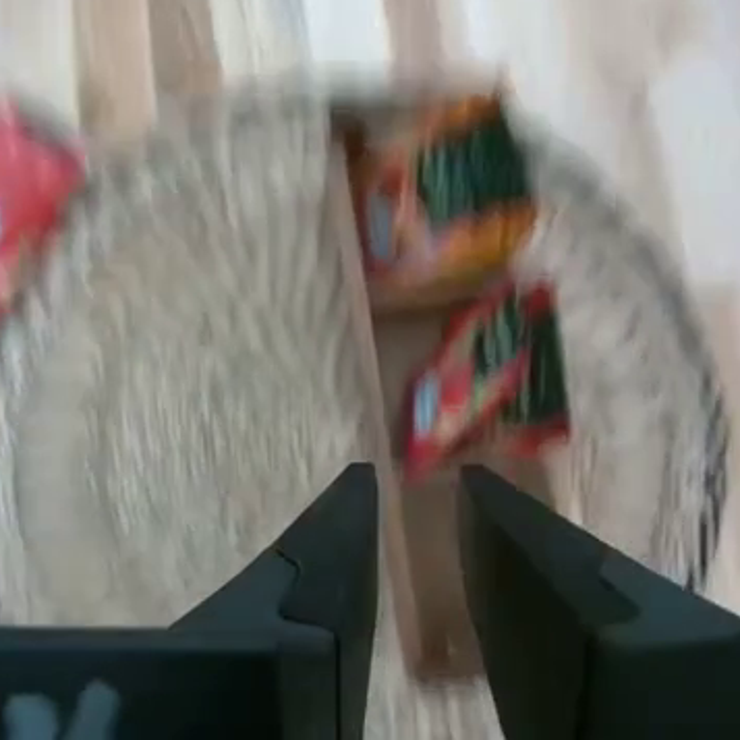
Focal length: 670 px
The approach depth from the fingertips to the red strawberry sachet near column 486, row 394 is about 15 centimetres.
For alignment with the red strawberry sachet near column 486, row 394, the direction of travel is right.
